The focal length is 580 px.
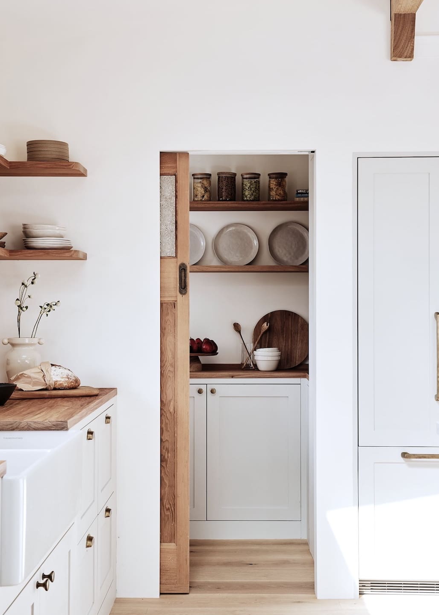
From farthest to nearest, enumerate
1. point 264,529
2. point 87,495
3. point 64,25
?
point 264,529 > point 64,25 > point 87,495

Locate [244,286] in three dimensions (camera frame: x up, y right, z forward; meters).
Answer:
(0.14, 0.16, 3.86)

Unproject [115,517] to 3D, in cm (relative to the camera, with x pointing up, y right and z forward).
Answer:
(-97, -48, 267)

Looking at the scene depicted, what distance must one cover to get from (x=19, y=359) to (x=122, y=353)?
46 cm

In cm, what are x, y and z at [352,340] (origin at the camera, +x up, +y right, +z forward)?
(-15, 63, 274)

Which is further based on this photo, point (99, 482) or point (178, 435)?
point (178, 435)

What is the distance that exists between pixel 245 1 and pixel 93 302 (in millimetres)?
1567

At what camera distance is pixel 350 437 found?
272cm

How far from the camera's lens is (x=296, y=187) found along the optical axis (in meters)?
3.86

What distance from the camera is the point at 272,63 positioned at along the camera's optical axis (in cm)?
273

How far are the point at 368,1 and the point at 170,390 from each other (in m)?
2.04

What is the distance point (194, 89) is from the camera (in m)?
2.73

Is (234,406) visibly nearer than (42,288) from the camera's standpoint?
No

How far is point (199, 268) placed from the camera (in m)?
3.61

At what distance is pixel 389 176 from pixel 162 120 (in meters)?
1.11

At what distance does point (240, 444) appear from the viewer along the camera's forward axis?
134 inches

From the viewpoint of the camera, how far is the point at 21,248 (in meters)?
2.74

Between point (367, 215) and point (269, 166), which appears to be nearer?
point (367, 215)

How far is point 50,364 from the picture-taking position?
2.43 m

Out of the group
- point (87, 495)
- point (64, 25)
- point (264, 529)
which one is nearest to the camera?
point (87, 495)

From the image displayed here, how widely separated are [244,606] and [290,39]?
2607mm

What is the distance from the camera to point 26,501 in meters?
1.19

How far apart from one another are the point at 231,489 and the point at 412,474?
111 centimetres
